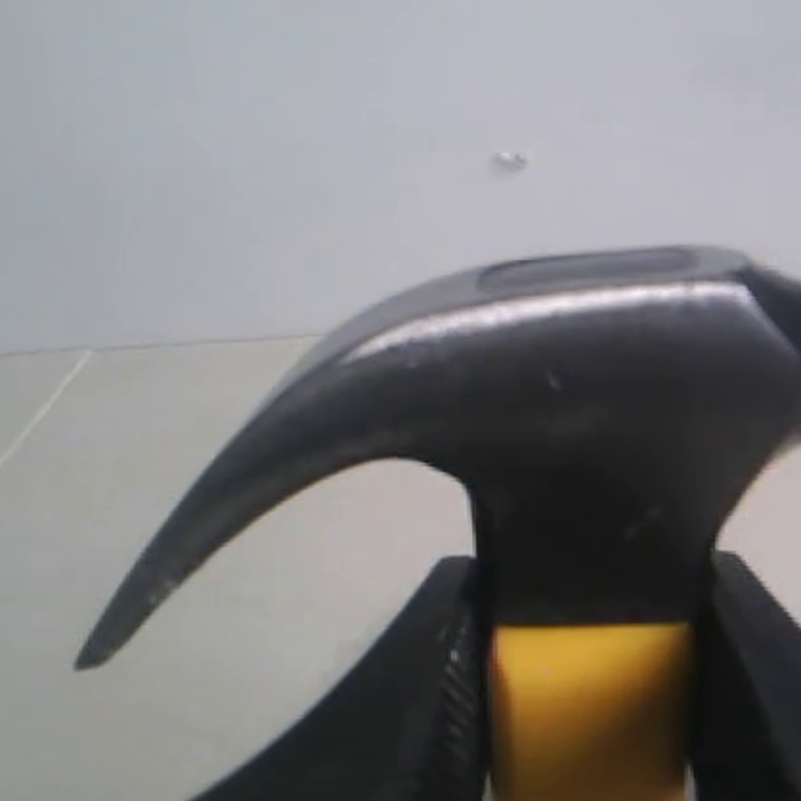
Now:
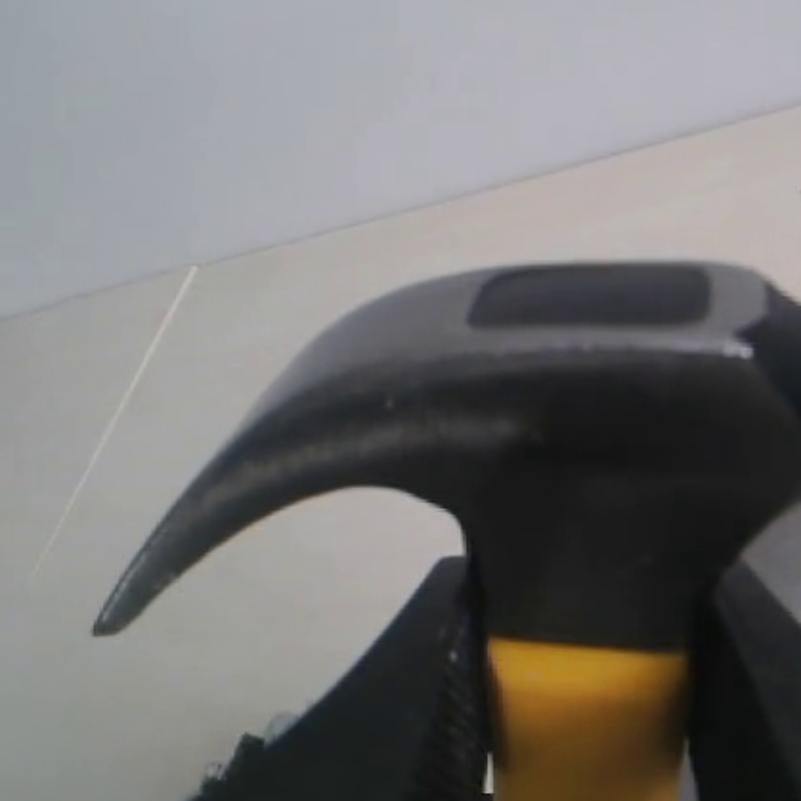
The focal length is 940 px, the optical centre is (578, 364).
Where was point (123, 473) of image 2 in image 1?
out of view
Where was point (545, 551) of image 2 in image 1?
moved
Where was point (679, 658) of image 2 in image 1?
on the gripper
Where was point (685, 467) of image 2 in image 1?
moved
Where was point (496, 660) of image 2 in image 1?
moved
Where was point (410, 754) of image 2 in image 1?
on the gripper
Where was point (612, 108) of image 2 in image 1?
hidden
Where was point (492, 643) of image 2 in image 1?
on the gripper
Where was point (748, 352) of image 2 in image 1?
moved
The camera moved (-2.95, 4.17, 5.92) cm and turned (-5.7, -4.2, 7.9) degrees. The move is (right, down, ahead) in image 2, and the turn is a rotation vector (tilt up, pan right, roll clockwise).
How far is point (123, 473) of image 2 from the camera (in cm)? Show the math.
In image 1: out of view, so can't triangulate
Depth ≈ 73.1 cm
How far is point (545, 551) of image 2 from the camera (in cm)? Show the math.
In image 1: it moved, so can't triangulate
Depth ≈ 9.2 cm
